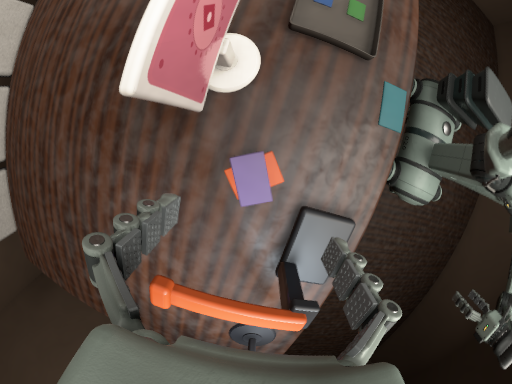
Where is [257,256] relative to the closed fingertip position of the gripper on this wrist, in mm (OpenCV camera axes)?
(4, 118, 299)

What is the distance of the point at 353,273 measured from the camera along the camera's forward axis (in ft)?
0.343

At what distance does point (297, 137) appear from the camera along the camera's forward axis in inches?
14.43

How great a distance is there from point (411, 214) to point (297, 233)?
141.2 cm

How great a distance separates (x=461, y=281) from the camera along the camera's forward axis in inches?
44.75

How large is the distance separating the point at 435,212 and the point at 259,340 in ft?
5.554

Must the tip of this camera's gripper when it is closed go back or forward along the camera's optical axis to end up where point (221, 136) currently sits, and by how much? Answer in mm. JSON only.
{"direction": "forward", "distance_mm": 222}

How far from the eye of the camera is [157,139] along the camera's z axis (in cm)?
37.2

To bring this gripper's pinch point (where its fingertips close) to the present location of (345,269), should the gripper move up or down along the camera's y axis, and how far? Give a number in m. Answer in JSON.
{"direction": "down", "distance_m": 0.021}

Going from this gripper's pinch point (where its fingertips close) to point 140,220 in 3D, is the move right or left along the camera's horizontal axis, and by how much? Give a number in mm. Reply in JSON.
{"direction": "left", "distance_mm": 61}

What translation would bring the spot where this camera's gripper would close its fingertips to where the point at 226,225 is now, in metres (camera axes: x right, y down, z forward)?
(-0.062, 0.043, 0.277)

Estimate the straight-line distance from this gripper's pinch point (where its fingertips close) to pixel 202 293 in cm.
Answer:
18.9

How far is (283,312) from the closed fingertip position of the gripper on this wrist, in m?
0.205

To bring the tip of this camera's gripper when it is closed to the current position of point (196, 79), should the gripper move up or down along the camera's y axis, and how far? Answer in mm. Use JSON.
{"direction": "up", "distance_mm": 160}

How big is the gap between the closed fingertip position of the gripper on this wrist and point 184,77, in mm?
163

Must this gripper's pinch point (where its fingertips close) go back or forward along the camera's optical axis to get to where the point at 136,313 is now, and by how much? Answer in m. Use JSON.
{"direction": "back", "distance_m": 0.098}

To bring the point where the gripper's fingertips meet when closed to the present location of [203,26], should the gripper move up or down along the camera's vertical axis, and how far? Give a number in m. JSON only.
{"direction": "up", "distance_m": 0.203}

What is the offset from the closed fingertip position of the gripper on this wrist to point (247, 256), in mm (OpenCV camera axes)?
(-18, 119, 300)

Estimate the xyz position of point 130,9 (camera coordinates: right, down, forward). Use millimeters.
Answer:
(-297, -432, 272)

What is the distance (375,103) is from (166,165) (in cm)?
45.0
